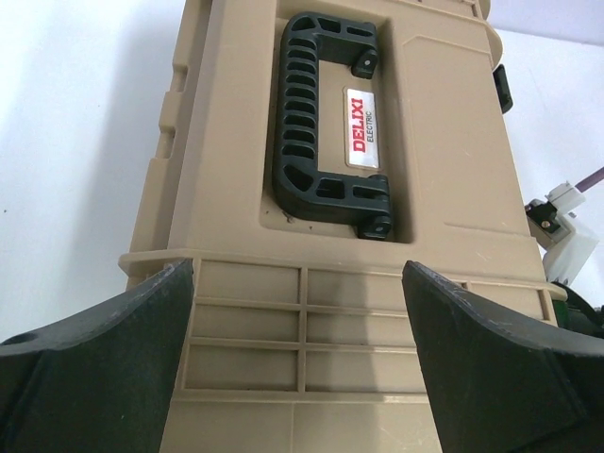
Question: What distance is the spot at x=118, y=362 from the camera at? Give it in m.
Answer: 0.088 m

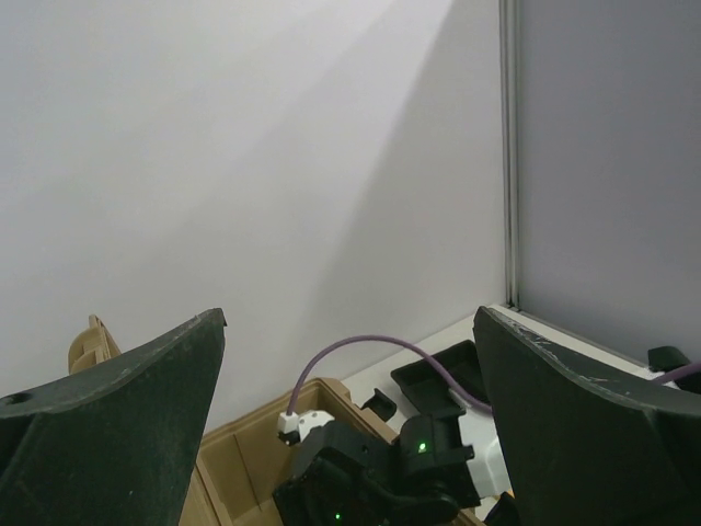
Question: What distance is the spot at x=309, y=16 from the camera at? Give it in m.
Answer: 0.724 m

